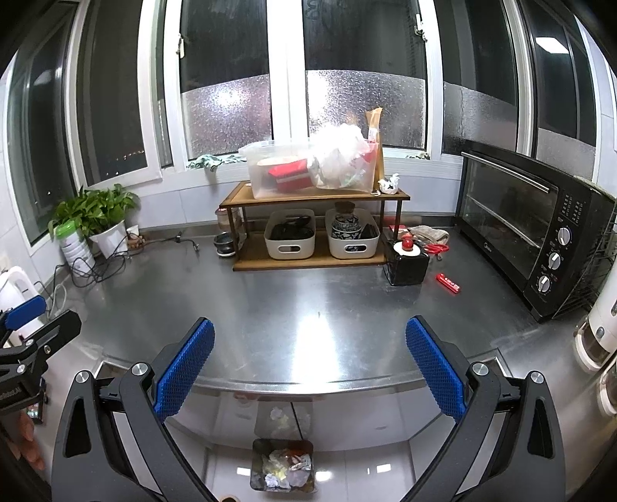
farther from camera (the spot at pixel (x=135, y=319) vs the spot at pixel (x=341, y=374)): the spot at pixel (x=135, y=319)
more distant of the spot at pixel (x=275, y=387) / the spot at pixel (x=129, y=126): the spot at pixel (x=129, y=126)
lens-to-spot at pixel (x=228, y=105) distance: 64.3 centimeters
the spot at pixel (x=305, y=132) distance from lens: 69.6 centimeters
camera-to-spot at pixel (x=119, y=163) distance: 66.9 centimeters
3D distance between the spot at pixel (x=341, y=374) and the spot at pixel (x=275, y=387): 11.2 centimeters
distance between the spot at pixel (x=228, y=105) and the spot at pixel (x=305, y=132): 27.7 centimeters
